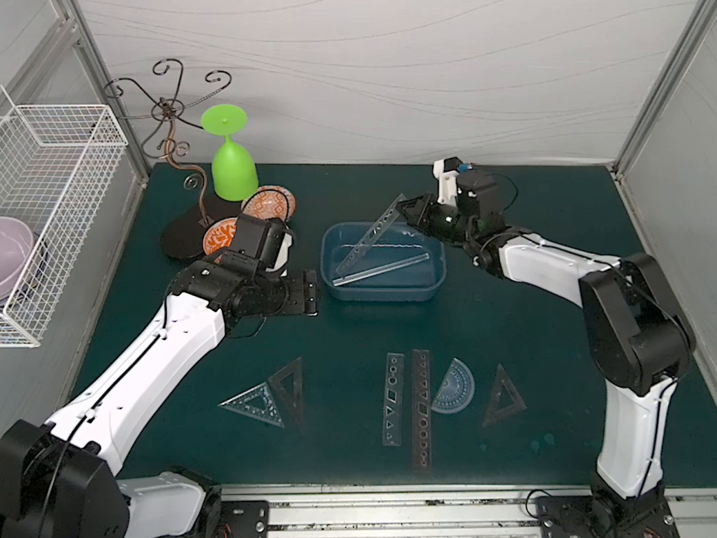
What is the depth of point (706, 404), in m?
0.885
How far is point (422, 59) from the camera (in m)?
1.044
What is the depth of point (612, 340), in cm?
53.9
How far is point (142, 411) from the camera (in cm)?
46.5
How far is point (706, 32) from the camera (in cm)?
96.3
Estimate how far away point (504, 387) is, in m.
0.892
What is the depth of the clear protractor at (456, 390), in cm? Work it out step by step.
Edge pixels: (445, 412), (468, 367)
True size ≈ 8.9 cm
Size in pixels = √((468 - 445)² + (412 - 367)²) = 51 px
Focal length ≈ 500 px
Distance from the camera = focal length · true size / size in pixels = 500 · 8.9 / 51 = 87.3 cm
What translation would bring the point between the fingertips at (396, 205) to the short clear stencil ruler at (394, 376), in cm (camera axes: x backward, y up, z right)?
5.9, -30.6, -0.9
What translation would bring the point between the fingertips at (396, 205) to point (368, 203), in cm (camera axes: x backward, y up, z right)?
-16.8, 0.9, -5.3
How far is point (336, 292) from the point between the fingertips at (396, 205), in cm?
21.0
